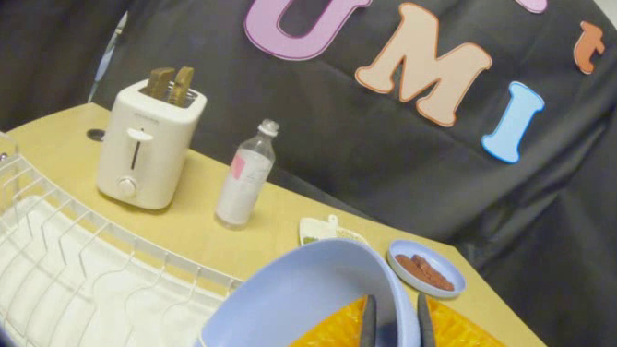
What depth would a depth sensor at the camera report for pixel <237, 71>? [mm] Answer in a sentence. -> In this image, the depth of pixel <237, 71> is roughly 780 millimeters.
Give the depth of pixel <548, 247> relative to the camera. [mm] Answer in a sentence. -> In camera coordinates, pixel <548, 247> has a depth of 877 millimeters.
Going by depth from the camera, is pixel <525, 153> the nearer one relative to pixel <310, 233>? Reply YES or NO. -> NO
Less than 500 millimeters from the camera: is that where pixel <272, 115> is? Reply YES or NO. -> NO
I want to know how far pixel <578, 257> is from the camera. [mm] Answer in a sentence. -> In this image, the depth of pixel <578, 257> is roughly 749 millimeters.
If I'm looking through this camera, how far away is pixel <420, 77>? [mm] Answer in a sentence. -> Pixel <420, 77> is at a depth of 794 millimeters.
